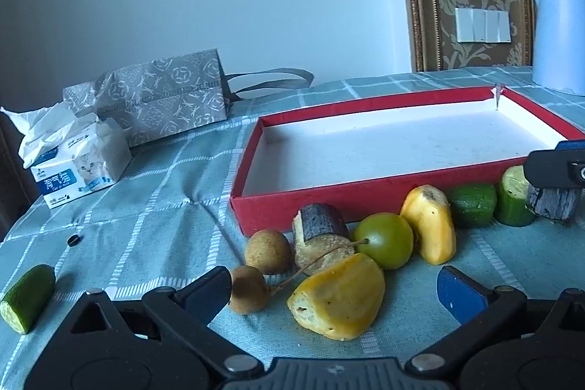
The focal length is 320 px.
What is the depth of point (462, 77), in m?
0.576
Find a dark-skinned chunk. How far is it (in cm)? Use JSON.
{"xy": [320, 235], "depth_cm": 17.2}
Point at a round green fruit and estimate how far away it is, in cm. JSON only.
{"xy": [384, 246], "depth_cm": 17.2}
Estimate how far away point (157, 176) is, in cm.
34.5
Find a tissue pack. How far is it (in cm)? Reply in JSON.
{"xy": [79, 164], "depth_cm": 30.7}
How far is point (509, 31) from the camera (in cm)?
68.6
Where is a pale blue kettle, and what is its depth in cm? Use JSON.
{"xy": [569, 36], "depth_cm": 42.5}
